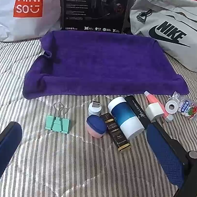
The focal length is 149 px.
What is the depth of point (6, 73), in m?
0.34
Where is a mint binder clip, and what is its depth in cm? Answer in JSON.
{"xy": [57, 121], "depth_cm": 25.2}
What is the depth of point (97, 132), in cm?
22.6
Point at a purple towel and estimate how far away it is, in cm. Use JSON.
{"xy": [101, 62], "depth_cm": 38.5}
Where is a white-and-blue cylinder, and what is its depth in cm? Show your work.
Pixel: (124, 117)
Endpoints: (116, 123), (133, 112)
Size in pixels = sqrt((133 - 116)**2 + (123 - 112)**2) = 20 px
Physical size ~ 3.5 cm
Distance from the camera = focal length * physical size / size in pixels = 149 * 3.5 / 20 = 26.1 cm
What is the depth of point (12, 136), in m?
0.09
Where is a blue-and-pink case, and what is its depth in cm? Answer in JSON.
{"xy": [95, 125], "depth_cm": 22.6}
